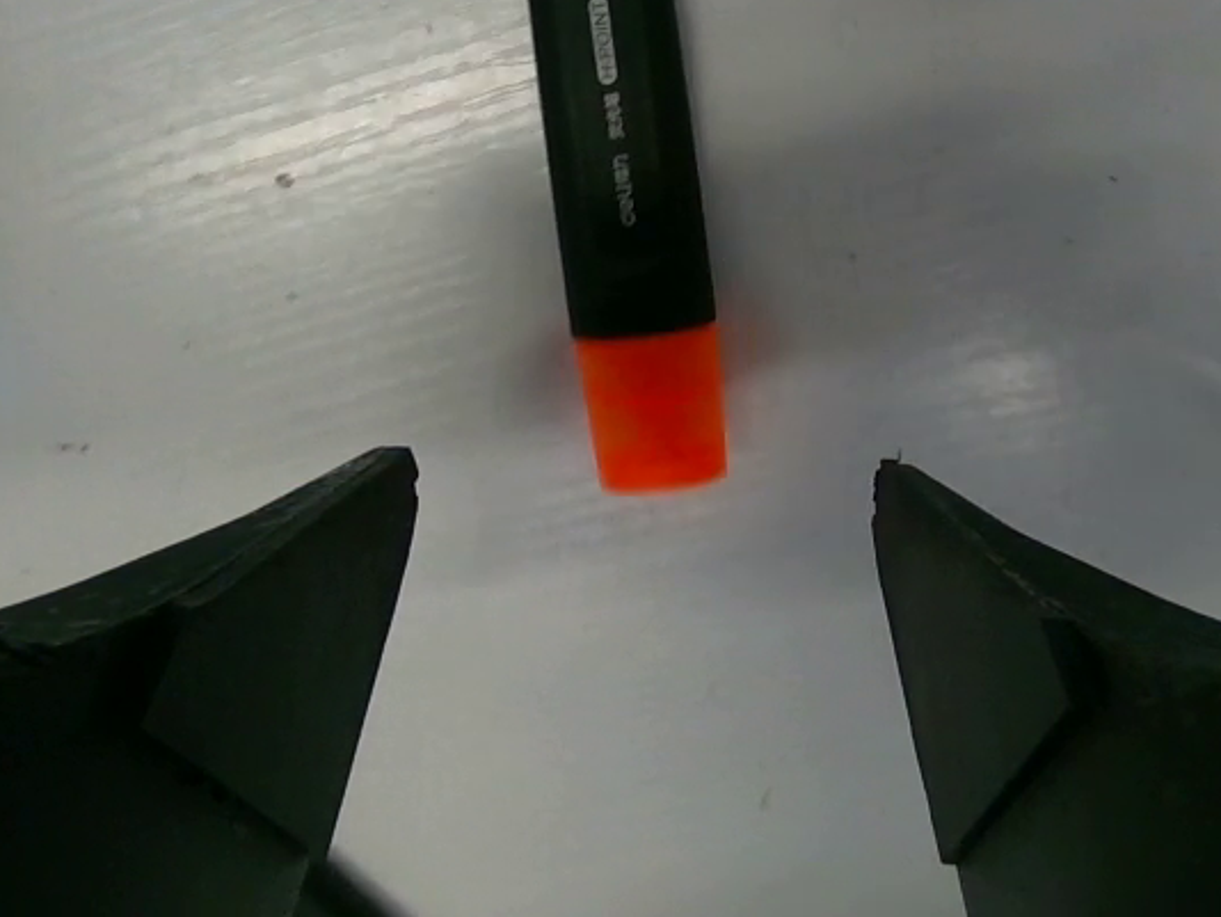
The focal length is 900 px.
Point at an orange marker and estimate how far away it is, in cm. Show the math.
Pixel: (629, 254)
Endpoints: (555, 206), (700, 187)
Span in pixels = √((700 - 555)² + (206 - 187)²) = 146 px
True span ≈ 2.6 cm
Distance from the camera = focal length · true span / span in pixels = 900 · 2.6 / 146 = 16.0 cm
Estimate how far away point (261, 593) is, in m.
0.096
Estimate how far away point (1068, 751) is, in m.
0.075
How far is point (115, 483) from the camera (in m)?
0.190
